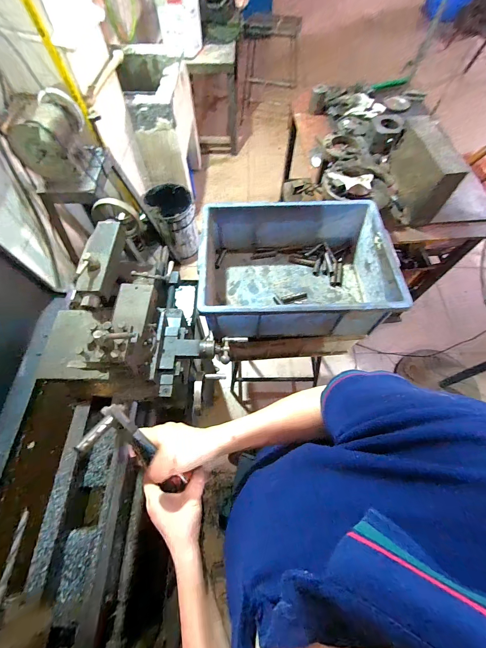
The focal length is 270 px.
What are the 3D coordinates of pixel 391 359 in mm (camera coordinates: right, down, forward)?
(855, 202, 1570)

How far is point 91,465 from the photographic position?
0.536 metres

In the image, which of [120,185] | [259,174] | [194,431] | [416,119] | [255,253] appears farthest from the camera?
[259,174]

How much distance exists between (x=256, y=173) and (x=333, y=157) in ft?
4.628

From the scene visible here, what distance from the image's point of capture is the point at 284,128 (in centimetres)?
240.6

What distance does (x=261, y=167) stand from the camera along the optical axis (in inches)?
88.41

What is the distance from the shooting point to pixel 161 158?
162.2 cm

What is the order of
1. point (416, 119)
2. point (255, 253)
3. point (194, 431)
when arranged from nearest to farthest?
1. point (194, 431)
2. point (255, 253)
3. point (416, 119)

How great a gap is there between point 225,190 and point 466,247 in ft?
5.145

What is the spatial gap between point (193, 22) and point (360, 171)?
181.7cm

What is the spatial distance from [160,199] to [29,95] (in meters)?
0.696

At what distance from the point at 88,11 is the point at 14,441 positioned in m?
1.561

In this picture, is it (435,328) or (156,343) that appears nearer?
(156,343)

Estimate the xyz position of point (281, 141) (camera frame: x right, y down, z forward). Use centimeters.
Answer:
(34.3, -161.7, 242.0)

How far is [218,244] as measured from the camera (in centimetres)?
86.0

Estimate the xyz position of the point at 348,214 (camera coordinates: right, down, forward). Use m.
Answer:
(0.306, -0.316, 0.790)

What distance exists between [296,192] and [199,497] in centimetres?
180.9

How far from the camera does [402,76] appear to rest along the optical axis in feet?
4.556

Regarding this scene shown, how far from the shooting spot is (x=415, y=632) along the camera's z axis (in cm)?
11.5

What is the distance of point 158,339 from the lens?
1.834 ft

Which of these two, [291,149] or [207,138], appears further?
[207,138]

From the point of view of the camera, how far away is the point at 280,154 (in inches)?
91.91
